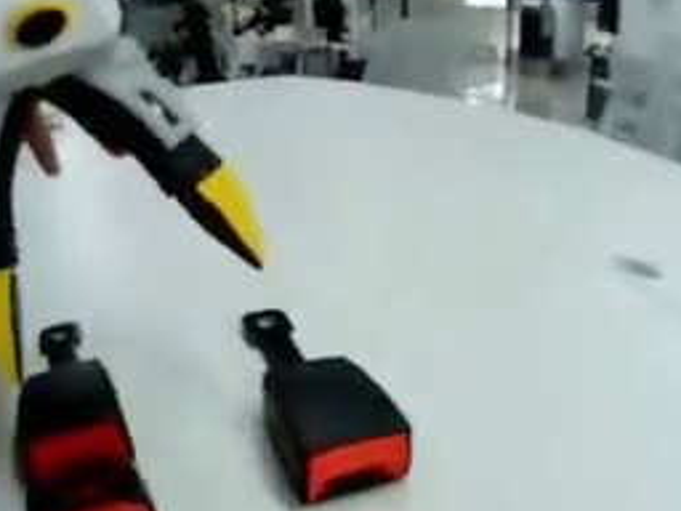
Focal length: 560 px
> Let me know the depth of pixel (315, 219). Use centimeters. Answer in JSON.
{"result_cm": 51.7}
> Is pixel (126, 320) farther from the camera than pixel (392, 408)? Answer in JSON.
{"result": true}
> is pixel (663, 22) more distant from the lens than pixel (144, 222)
Answer in JSON.
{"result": true}
> Distance, pixel (661, 238) to pixel (126, 320)? Use centimeters. Answer in JSON.
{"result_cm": 52.2}
> How far away from the viewer does pixel (416, 437) sit? Use centimeters. Answer in JSON.
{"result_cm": 25.0}
> how far away is pixel (663, 22) from pixel (416, 437)
Use centimeters. Answer in JSON.
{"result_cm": 515.8}
> distance pixel (315, 219) and pixel (392, 408)
Use centimeters. Answer in JSON.
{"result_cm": 31.3}
> From the camera, how far is pixel (661, 238)? Use centimeters. Answer in JSON.
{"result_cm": 53.3}
